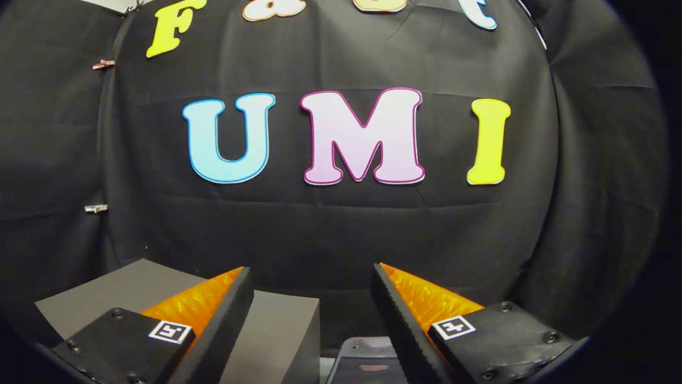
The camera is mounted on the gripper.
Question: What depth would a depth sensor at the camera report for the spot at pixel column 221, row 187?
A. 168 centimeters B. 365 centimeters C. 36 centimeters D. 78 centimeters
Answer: D. 78 centimeters

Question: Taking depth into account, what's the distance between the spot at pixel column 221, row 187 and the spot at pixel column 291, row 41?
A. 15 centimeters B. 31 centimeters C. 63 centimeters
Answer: C. 63 centimeters

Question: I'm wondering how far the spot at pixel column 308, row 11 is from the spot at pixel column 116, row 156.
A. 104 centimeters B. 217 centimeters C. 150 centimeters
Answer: A. 104 centimeters

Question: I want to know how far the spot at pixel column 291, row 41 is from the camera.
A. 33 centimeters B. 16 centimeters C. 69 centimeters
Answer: C. 69 centimeters

